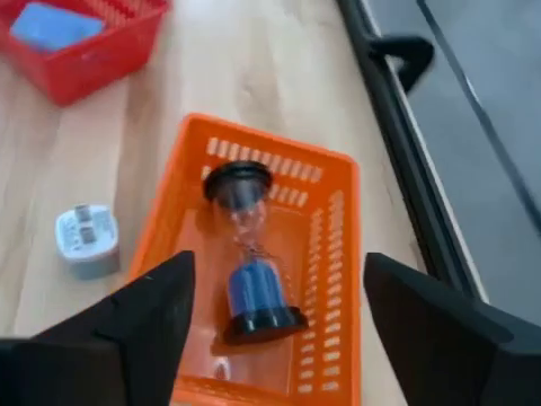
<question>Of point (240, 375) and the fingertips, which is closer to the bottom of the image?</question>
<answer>point (240, 375)</answer>
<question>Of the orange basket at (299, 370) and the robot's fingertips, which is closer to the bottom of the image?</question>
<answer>the orange basket at (299, 370)</answer>
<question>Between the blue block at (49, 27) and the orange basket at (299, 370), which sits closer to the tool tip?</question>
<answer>the orange basket</answer>
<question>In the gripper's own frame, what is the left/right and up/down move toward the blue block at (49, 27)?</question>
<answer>15.4 cm left, 8.4 cm up</answer>
